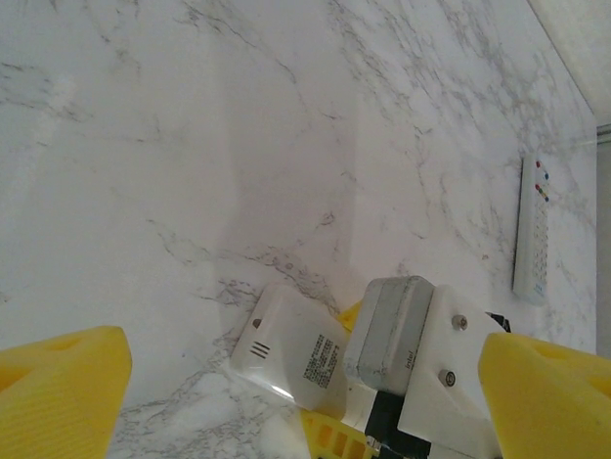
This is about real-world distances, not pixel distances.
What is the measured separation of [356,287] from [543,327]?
36.1 centimetres

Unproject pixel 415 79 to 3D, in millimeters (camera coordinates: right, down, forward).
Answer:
(97, -132, 336)

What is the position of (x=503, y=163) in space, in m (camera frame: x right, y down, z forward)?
(0.231, -0.076, 0.445)

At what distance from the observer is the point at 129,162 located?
0.574 feet

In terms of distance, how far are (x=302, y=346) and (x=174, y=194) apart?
4.12 inches

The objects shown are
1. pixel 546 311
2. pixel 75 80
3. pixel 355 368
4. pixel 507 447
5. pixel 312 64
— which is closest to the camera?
pixel 507 447

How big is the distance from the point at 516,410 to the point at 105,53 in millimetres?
201

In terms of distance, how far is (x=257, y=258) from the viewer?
0.217 m

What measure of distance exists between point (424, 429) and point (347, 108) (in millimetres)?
215

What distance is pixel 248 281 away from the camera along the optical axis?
8.34 inches

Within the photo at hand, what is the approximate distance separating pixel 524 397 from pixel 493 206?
380 mm

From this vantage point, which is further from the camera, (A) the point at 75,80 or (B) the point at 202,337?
(B) the point at 202,337

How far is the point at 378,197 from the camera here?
29.0 centimetres

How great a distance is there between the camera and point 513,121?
473mm

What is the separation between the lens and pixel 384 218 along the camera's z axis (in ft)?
0.964

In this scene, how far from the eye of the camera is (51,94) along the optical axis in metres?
0.156

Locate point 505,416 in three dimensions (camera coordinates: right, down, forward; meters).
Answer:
(0.045, 0.042, 0.085)

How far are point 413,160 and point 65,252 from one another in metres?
0.263

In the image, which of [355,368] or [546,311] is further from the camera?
[546,311]

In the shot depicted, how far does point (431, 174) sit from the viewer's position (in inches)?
13.42

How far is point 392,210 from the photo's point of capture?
0.300m

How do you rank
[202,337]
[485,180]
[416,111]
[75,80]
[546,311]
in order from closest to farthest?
[75,80] < [202,337] < [416,111] < [485,180] < [546,311]

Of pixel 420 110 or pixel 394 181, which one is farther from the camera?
pixel 420 110
